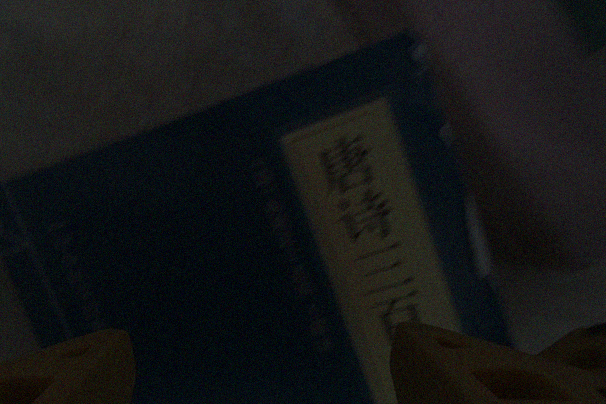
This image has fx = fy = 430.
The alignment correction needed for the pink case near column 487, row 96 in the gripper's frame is 8.0 centimetres to the right and 3.6 centimetres up.
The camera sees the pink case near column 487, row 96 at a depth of 15.2 centimetres.
